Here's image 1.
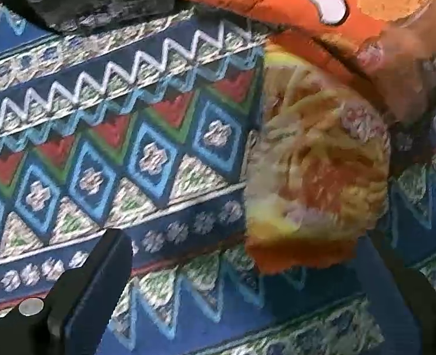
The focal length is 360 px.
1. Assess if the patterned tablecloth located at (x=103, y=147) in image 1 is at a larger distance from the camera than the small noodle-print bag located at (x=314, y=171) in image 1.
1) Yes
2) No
1) Yes
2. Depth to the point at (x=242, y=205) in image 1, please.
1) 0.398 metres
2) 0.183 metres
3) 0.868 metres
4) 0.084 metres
2) 0.183 metres
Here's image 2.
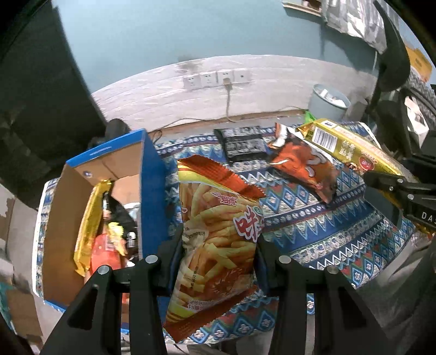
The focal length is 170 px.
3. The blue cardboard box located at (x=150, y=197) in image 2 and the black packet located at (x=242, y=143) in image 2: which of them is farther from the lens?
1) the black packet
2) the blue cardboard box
1) the black packet
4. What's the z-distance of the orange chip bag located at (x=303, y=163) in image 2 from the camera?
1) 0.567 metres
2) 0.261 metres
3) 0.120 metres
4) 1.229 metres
2) 0.261 metres
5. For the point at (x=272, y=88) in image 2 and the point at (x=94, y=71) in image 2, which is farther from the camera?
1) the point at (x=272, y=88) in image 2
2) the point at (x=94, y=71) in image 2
1) the point at (x=272, y=88) in image 2
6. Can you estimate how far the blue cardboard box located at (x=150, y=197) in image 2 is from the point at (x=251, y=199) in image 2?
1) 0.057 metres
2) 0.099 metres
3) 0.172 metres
3) 0.172 metres
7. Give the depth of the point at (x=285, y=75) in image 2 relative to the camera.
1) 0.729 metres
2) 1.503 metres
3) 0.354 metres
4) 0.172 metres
1) 0.729 metres
